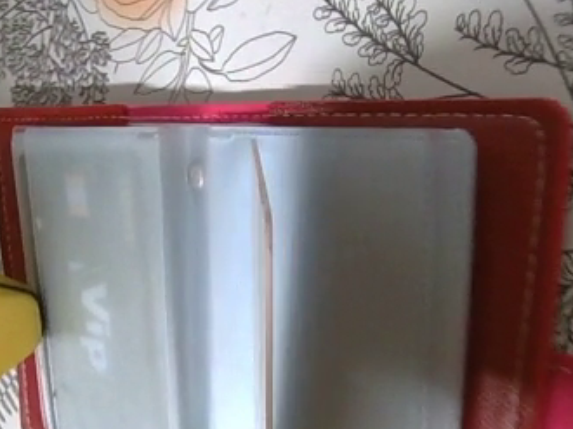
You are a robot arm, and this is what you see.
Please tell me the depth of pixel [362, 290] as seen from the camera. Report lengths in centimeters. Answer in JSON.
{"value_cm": 12.8}

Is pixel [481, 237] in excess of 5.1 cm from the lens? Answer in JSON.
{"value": true}

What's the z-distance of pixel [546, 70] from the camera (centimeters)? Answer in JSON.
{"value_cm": 11.3}

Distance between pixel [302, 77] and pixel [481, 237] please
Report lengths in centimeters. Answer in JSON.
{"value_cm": 5.0}

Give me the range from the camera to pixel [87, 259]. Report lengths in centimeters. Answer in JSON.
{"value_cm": 17.5}

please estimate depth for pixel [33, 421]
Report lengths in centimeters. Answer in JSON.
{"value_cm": 21.1}

